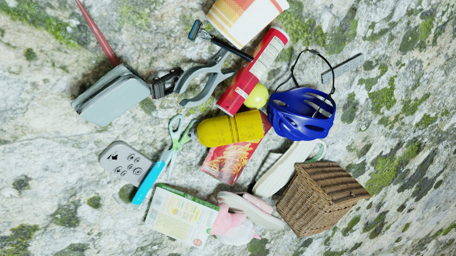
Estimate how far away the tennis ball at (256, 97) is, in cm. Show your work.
Edges: (264, 85), (248, 107)
Actual size parallel to the image plane ~ 6.6 cm
Size in the image = sqrt((264 - 248)**2 + (107 - 85)**2) = 27 px
Focal length ~ 330 px
Depth = focal length * actual size / size in the image = 330 * 6.6 / 27 = 80.7 cm
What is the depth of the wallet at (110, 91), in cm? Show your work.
Edges: (80, 117), (138, 73)
Actual size parallel to the image plane ~ 14.0 cm
Size in the image = sqrt((138 - 80)**2 + (117 - 73)**2) = 73 px
Depth = focal length * actual size / size in the image = 330 * 14.0 / 73 = 63.3 cm
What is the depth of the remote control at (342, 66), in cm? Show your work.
Edges: (321, 80), (364, 57)
Actual size parallel to the image plane ~ 13.3 cm
Size in the image = sqrt((364 - 321)**2 + (80 - 57)**2) = 49 px
Depth = focal length * actual size / size in the image = 330 * 13.3 / 49 = 89.6 cm
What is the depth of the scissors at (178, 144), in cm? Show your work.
Edges: (183, 116), (168, 178)
Actual size parallel to the image plane ~ 15.4 cm
Size in the image = sqrt((183 - 168)**2 + (178 - 116)**2) = 64 px
Depth = focal length * actual size / size in the image = 330 * 15.4 / 64 = 79.4 cm
